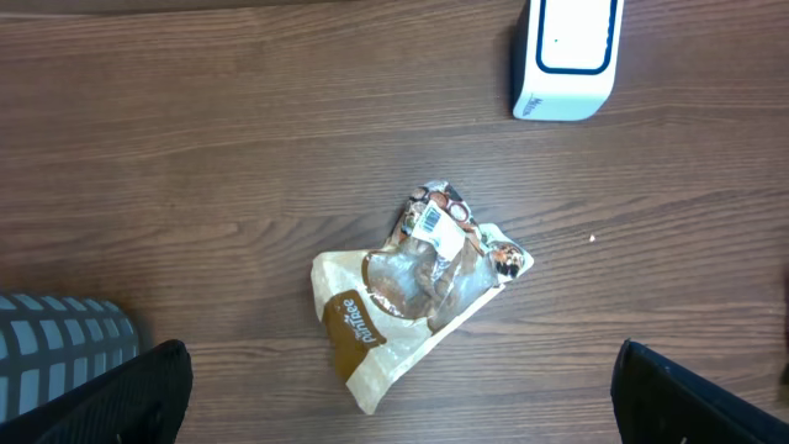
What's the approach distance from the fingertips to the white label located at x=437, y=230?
Something like 26.5 centimetres.
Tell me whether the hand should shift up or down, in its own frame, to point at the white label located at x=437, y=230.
It's down.
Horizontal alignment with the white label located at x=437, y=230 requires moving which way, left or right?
It's right for the white label located at x=437, y=230.
